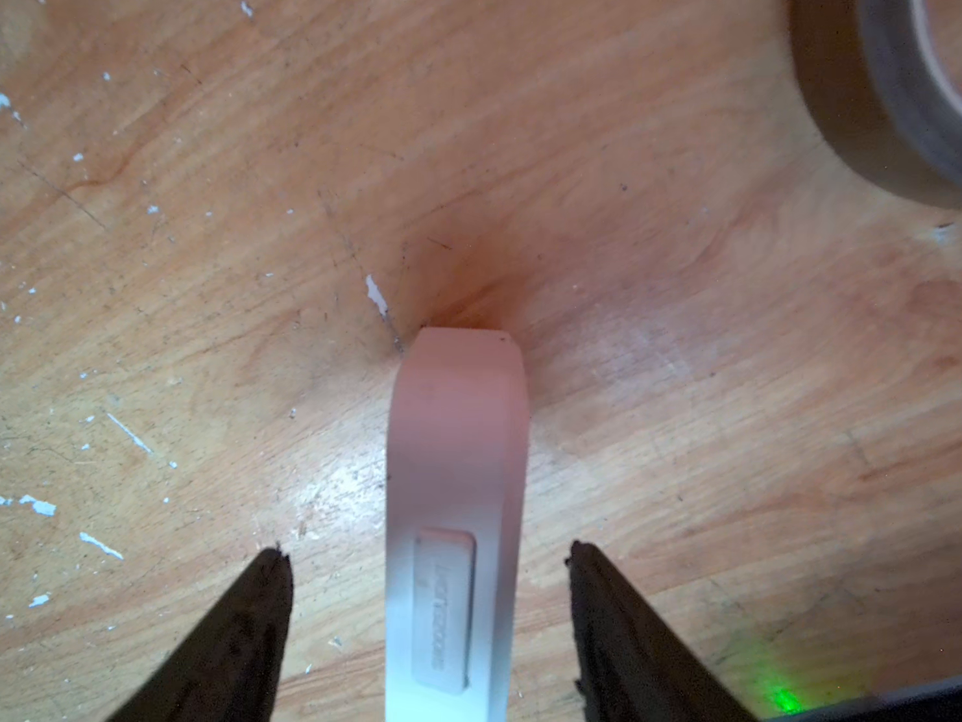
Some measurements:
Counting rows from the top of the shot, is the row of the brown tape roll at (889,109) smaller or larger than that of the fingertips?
Smaller.

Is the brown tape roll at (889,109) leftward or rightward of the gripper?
Right.

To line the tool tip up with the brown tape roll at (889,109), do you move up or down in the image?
Up.

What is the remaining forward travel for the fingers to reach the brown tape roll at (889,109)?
~41 millimeters.

